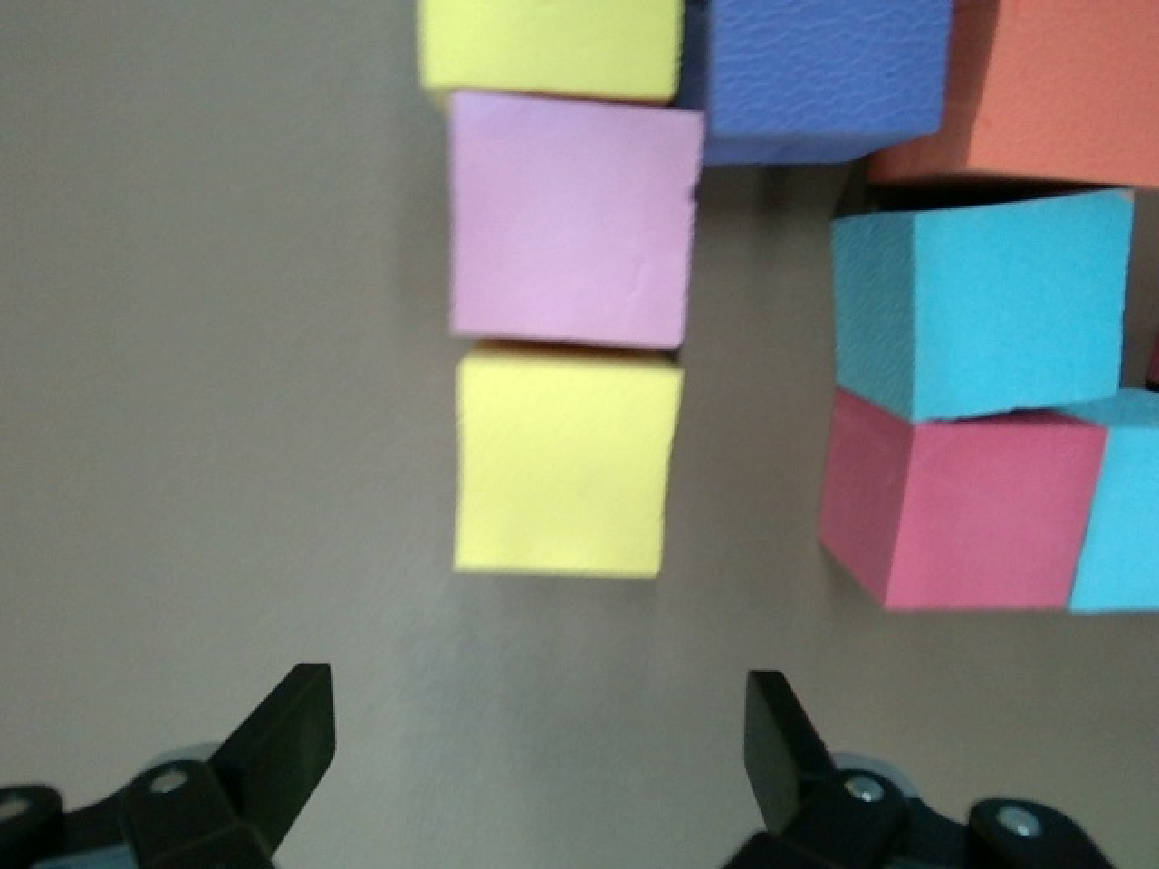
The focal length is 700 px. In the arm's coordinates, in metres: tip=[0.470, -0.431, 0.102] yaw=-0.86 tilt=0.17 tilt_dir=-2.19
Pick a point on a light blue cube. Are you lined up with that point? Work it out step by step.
Light blue cube: at (978, 301)
Where the gripper would land: (546, 535)
Offset right in the image ≈ 0.124 m
Offset up in the image ≈ 0.089 m
Image right, in the arm's axes = (cos(yaw), sin(yaw)) = (cos(-0.86), sin(-0.86)) = (0.652, -0.758)
Image up, in the arm's axes = (-sin(yaw), cos(yaw)) = (0.758, 0.652)
Move = offset right × image right + offset up × image up = 0.124 × (0.652, -0.758) + 0.089 × (0.758, 0.652) = (0.148, -0.036) m
Goal = tip + move = (0.470, -0.431) + (0.148, -0.036) = (0.618, -0.467) m
Length of the move = √(0.148² + (-0.036)²) = 0.152 m
Lined up (within 0.02 m)? 0.152 ≥ 0.02, so no
